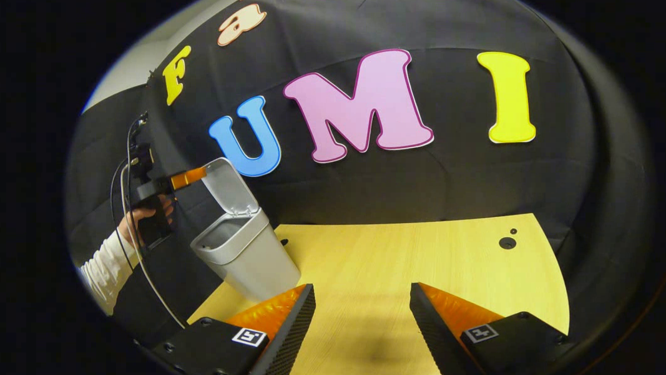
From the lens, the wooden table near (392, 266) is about 51 cm away.
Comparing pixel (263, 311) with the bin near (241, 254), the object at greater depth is the bin near (241, 254).
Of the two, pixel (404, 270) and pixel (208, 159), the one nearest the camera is pixel (404, 270).
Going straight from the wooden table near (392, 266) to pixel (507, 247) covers 36 cm.
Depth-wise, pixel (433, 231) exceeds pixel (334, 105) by 8 cm.
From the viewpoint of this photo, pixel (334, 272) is 56 cm away.
